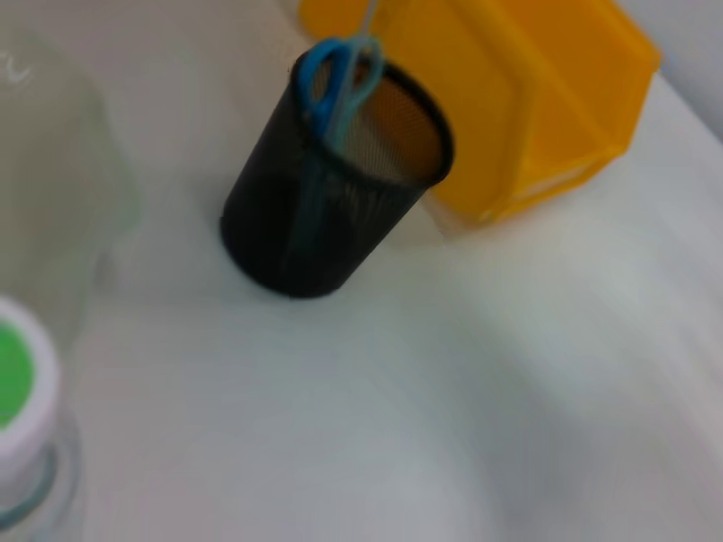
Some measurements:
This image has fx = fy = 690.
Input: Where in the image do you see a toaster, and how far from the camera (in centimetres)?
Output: can't see any toaster
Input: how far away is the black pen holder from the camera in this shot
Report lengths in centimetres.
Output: approximately 29.4 cm
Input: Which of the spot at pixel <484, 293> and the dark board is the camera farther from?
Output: not found
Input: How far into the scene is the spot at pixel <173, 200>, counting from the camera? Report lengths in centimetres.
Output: approximately 35.3 cm
